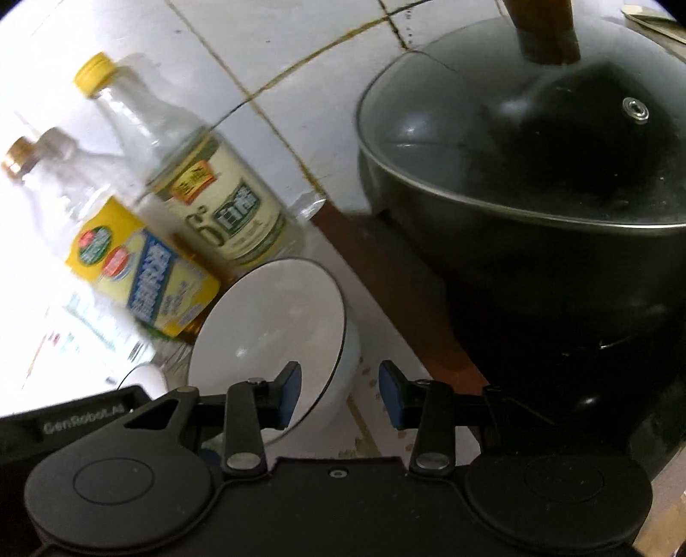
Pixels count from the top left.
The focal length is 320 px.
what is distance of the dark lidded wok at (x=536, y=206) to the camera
Roughly 8.0 centimeters.
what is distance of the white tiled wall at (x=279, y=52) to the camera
Roughly 20.4 centimeters.
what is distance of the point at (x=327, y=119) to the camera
Roughly 26.2 centimeters.
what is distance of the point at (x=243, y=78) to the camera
Roughly 21.0 centimeters.
